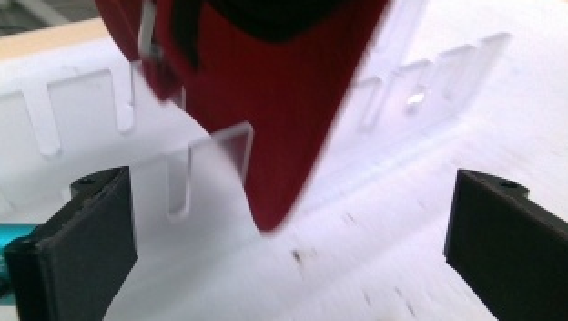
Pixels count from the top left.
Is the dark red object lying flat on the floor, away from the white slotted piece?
No, it's up against the white slotted piece.
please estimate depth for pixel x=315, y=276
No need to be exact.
~20 cm
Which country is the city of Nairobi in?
Kenya
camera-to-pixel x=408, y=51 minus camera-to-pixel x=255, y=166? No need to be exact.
~19 cm
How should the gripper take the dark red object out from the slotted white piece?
Grip it gently but firmly and lift it slowly upward, so it doesn't catch on the slotted edges.
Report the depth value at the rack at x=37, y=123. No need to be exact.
~18 cm
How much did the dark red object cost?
I can't tell its price from the photo.
